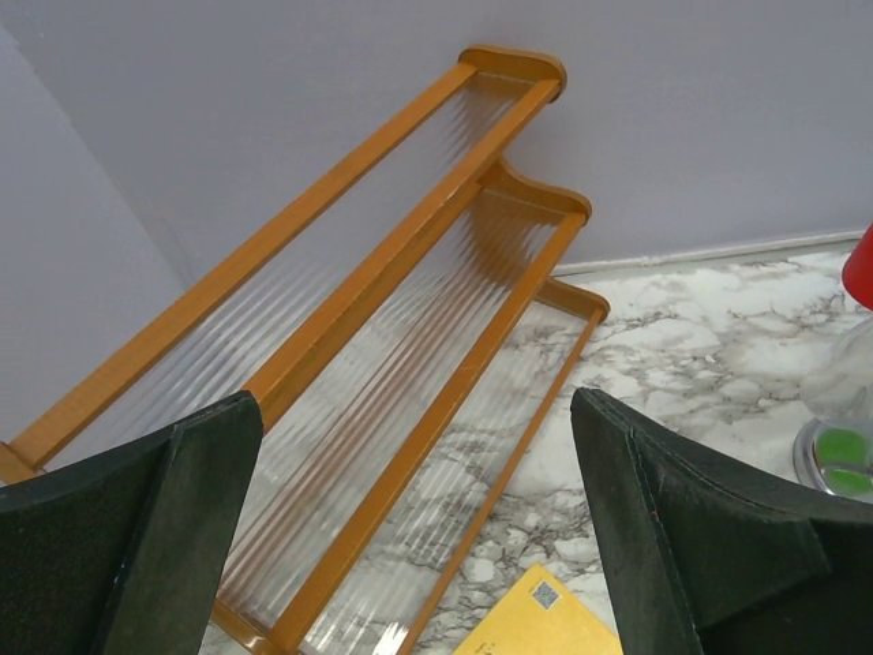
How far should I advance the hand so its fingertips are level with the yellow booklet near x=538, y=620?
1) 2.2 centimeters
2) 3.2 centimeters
1
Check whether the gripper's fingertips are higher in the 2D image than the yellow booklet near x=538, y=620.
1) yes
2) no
1
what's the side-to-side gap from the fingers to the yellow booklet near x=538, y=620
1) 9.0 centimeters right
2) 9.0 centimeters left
1
